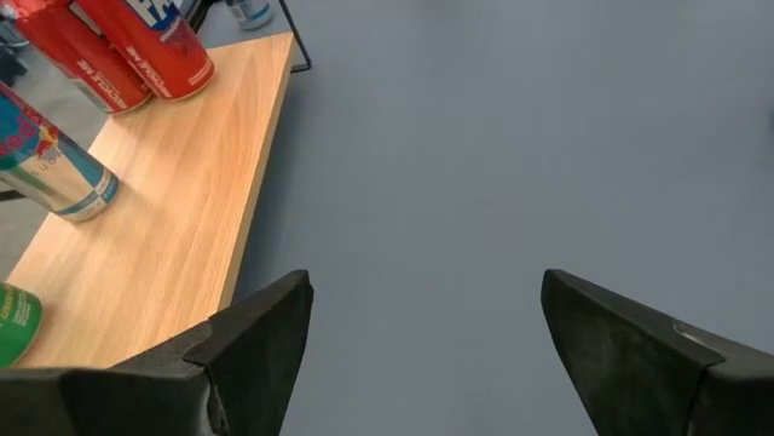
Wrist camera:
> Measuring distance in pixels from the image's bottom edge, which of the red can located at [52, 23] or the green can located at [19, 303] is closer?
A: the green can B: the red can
A
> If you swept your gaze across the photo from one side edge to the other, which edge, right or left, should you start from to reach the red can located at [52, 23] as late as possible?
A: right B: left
A
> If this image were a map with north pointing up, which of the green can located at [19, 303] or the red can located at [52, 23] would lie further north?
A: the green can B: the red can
B
